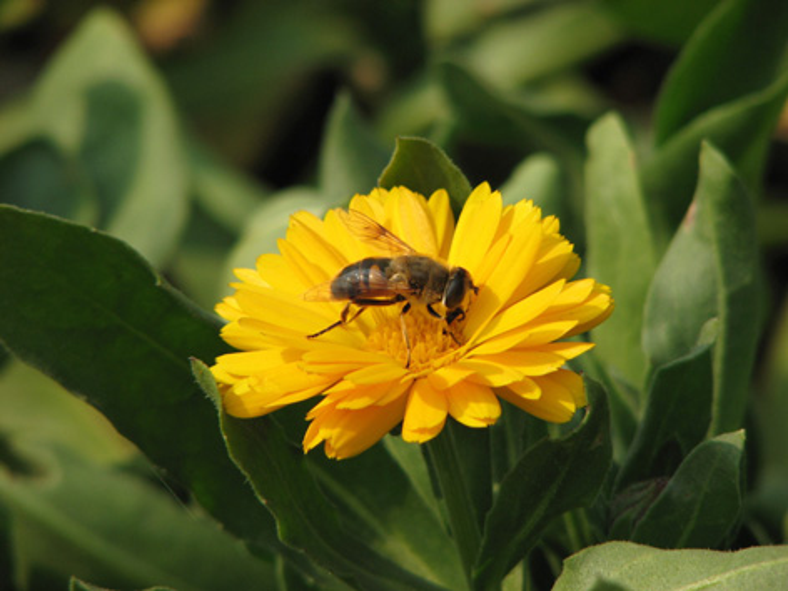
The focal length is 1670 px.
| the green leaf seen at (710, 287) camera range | 6.6 inches. |
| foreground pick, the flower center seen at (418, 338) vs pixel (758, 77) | The flower center seen at (418, 338). |
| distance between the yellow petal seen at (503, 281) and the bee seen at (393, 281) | 0.6 inches. |
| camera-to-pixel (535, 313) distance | 5.4 inches. |
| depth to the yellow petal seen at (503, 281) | 5.6 inches. |
